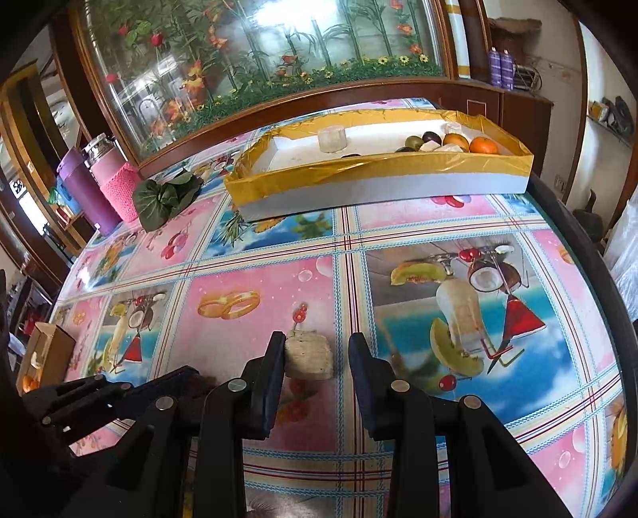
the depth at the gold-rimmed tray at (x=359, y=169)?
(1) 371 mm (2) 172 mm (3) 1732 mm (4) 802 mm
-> (2) 172 mm
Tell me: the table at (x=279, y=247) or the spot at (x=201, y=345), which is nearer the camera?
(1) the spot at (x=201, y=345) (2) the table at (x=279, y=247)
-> (1) the spot at (x=201, y=345)
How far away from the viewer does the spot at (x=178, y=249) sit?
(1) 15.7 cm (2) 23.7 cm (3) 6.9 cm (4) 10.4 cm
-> (2) 23.7 cm
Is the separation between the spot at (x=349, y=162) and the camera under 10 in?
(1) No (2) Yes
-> (2) Yes
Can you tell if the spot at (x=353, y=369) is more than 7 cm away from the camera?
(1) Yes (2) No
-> (1) Yes
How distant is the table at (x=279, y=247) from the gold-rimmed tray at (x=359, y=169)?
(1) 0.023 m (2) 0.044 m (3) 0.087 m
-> (3) 0.087 m
